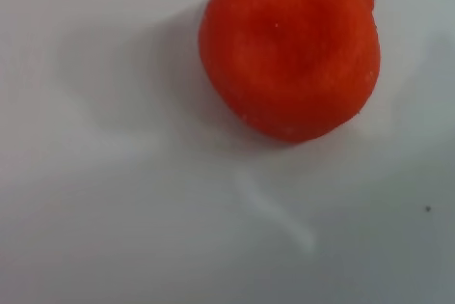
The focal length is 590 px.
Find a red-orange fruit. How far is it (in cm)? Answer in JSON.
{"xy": [290, 48], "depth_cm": 25.1}
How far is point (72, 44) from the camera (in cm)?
28.5
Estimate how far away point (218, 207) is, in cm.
27.4
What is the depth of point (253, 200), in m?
0.28
